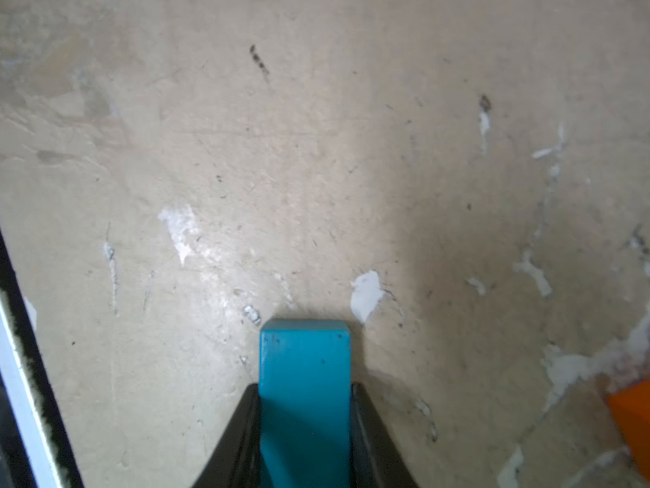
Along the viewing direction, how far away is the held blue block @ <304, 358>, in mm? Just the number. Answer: 86
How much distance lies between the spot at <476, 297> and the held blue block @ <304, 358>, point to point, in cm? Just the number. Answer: 6.5
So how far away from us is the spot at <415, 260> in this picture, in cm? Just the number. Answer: 10.4
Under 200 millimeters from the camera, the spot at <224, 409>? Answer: yes
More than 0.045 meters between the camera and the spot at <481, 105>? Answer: yes
